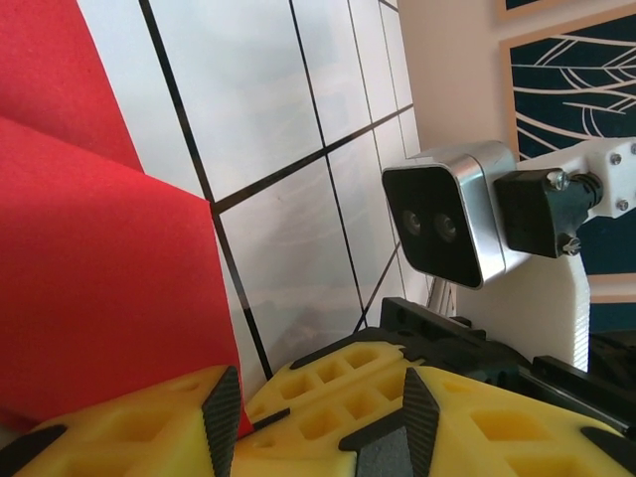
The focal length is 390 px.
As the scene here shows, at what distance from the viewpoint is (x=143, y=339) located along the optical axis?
8.4cm

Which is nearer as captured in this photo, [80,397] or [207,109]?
[80,397]

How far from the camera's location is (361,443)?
9.5 centimetres

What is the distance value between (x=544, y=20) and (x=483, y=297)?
1.467ft

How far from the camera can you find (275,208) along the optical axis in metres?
0.157

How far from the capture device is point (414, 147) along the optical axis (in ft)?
1.441

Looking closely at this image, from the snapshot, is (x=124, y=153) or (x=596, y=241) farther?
(x=596, y=241)

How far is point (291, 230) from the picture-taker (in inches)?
6.57

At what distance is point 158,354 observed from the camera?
87 millimetres

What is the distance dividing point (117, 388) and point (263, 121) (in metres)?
0.110

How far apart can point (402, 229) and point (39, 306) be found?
0.368ft

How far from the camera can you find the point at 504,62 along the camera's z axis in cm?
46.9

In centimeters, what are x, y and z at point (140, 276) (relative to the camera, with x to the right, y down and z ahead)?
(-3.8, 0.8, 8.4)

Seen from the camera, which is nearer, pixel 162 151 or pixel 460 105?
pixel 162 151

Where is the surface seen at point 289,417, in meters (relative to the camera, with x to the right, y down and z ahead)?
(-0.008, 0.051, 0.112)

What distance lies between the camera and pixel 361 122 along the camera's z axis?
270mm

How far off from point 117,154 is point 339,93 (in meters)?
0.170
